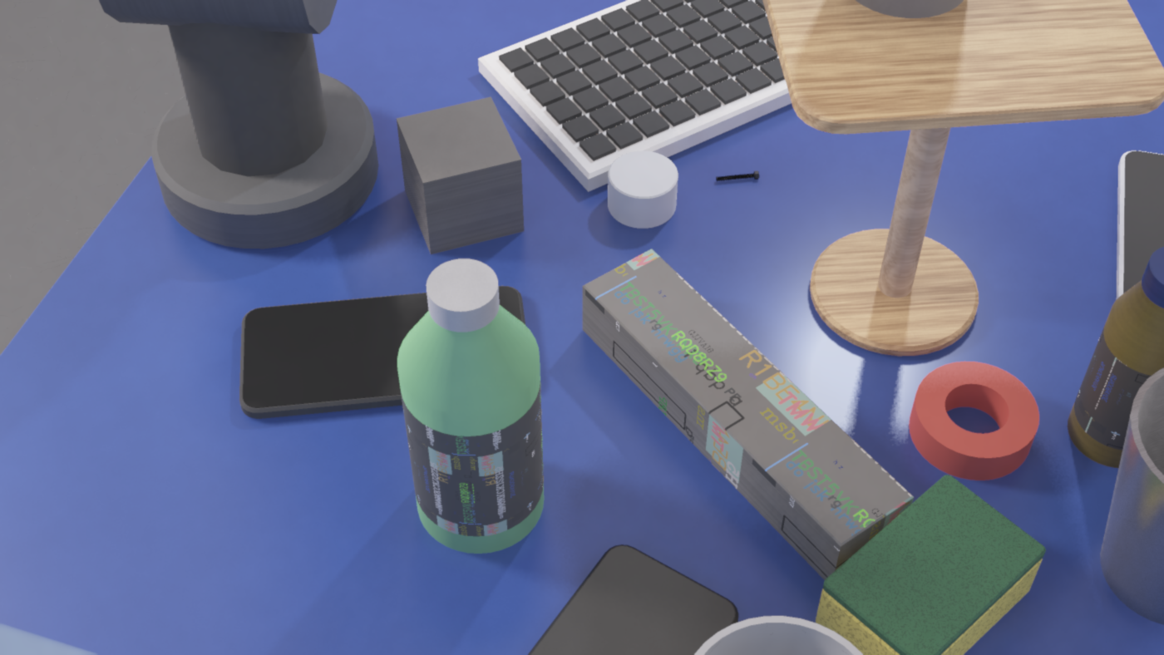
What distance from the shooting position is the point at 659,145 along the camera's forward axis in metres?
0.908

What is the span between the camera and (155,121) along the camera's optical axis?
91.87 inches

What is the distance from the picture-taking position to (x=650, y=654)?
69.1 centimetres

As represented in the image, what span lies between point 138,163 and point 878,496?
5.842ft

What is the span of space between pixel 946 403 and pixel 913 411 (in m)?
0.021

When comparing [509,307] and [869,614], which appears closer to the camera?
[869,614]

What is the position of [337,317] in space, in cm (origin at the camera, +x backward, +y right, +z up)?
(-82.4, -13.2, 0.5)

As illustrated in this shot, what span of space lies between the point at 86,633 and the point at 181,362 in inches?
6.45

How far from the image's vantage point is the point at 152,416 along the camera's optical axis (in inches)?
31.12

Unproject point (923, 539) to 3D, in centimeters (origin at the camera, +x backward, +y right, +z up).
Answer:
(-69.8, 15.6, -9.7)

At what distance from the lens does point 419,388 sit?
0.657 metres

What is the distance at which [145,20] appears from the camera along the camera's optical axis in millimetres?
783

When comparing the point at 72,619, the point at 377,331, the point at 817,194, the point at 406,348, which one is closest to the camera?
the point at 406,348

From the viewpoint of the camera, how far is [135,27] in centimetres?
248.4

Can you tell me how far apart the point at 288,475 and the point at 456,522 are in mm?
102

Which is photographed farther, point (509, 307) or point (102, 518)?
point (509, 307)

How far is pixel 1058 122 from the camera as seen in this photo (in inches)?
37.05
